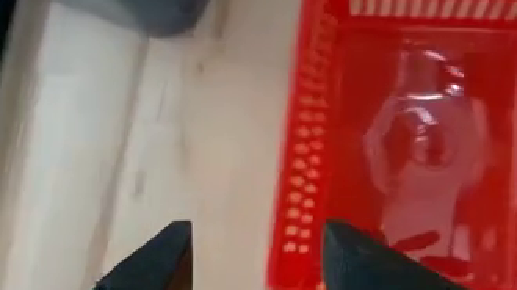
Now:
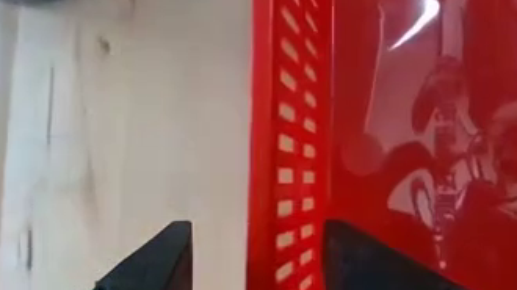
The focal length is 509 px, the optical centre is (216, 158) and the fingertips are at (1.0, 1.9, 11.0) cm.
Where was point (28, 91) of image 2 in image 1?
[150, 89]
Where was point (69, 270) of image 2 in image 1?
[165, 197]
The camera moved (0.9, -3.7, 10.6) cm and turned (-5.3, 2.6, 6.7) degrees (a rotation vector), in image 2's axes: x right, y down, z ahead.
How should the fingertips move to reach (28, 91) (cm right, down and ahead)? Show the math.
Match in image 1: (150, 89)
Lens distortion: small
Corrected for the turn = (150, 89) rotated by (5.3, -2.6, -6.7) degrees = (115, 50)
Shift in x = 115 − 28 = 87 px
Pixels from centre = 115 − 216 = -101 px
Depth = (focal length × move right − pixels from centre × move ahead) ÷ shift = (509 × 0.9 − (-101) × 10.6) ÷ 87 = (458.1 − (-1070.6)) ÷ 87 = 1528.7 ÷ 87 = 17.6 cm
Right of the camera = (x − centre x) × depth ÷ focal length = (28 − 216) × 17.6 ÷ 509 = -6.5 cm
Down from the camera = (y − centre y) × depth ÷ focal length = (91 − 158) × 17.6 ÷ 509 = -2.3 cm
From the fingertips = (right, down, depth) − fingertips = (-6.5, -2.3, 17.6) − (1.0, 1.9, 11.0) = (-7.5, -4.2, 6.6) cm
Between the fingers? no
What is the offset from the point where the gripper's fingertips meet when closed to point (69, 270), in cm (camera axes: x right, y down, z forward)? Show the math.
Match in image 1: (165, 197)
Lens distortion: small
Corrected for the turn = (165, 197) rotated by (5.3, -2.6, -6.7) degrees = (144, 157)
Shift in y = 157 − 270 = -113 px
Pixels from centre = 157 − 158 = -1 px
Depth = (focal length × move down − pixels from centre × move ahead) ÷ shift = (509 × (-3.7) − (-1) × 10.6) ÷ (-113) = (-1883.3 − (-10.6)) ÷ (-113) = -1872.7 ÷ (-113) = 16.6 cm
Right of the camera = (x − centre x) × depth ÷ focal length = (69 − 216) × 16.6 ÷ 509 = -4.8 cm
Down from the camera = (y − centre y) × depth ÷ focal length = (270 − 158) × 16.6 ÷ 509 = 3.7 cm
From the fingertips = (right, down, depth) − fingertips = (-4.8, 3.7, 16.6) − (1.0, 1.9, 11.0) = (-5.8, 1.8, 5.6) cm
Between the fingers? no
